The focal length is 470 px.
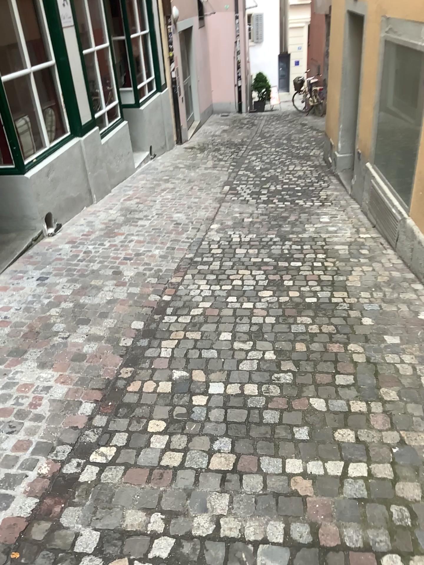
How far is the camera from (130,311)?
329 cm

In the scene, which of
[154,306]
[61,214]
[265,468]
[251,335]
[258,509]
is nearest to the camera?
[258,509]

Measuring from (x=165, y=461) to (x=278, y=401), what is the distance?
646 mm

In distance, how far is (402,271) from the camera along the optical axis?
3680mm

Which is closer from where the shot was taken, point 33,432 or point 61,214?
point 33,432

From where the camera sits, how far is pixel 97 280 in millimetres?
3725

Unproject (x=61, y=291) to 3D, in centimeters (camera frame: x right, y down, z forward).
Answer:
(-113, 11, 356)

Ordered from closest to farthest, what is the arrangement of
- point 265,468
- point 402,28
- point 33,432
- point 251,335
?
point 265,468
point 33,432
point 251,335
point 402,28

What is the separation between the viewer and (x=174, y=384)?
2551 mm

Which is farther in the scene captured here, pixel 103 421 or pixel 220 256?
pixel 220 256

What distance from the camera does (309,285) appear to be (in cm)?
355

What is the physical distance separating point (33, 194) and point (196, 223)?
164 centimetres

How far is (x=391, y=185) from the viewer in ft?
14.0

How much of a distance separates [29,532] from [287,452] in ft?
3.51

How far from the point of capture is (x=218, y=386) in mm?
2512

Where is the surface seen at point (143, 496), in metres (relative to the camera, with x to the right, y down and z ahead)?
(-0.27, 0.88, 1.88)

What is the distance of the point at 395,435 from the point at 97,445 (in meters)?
1.35

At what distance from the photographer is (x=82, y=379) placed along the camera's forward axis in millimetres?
2604

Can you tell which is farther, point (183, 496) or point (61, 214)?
point (61, 214)

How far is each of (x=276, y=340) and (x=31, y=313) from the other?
1.70m

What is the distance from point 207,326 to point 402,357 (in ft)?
3.90

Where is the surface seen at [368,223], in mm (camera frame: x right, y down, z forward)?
(1555, -527, 4629)

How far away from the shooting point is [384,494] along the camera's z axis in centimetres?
182
